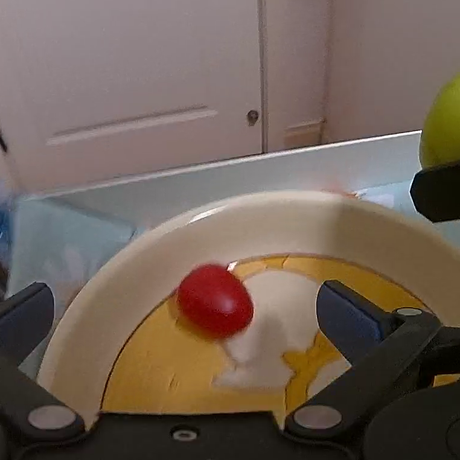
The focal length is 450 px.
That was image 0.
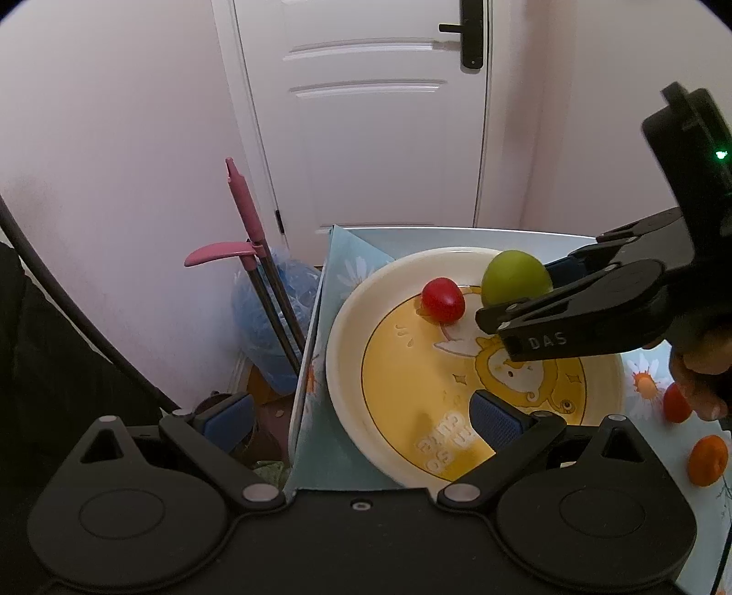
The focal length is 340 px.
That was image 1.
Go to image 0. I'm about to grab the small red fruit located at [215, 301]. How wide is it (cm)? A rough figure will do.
about 3 cm
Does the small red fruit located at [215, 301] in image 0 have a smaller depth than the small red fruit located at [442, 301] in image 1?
yep
